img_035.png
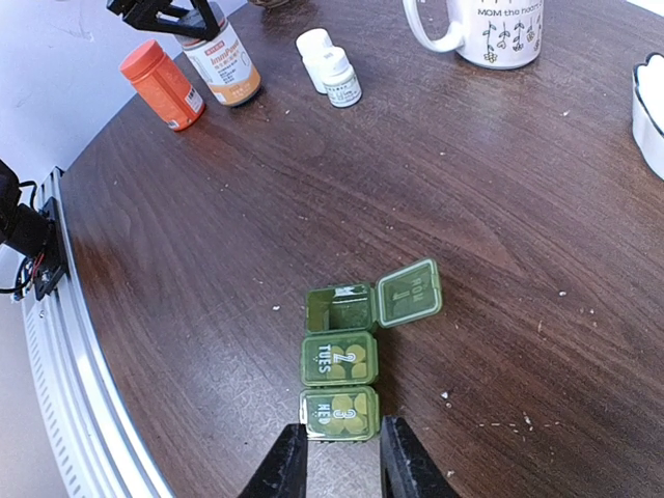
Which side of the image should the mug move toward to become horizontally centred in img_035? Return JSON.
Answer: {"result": "left"}
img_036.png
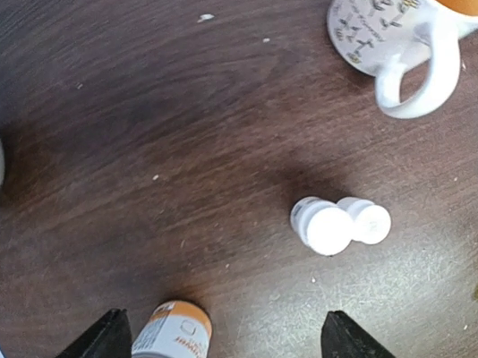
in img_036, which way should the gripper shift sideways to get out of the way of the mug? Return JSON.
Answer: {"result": "left"}
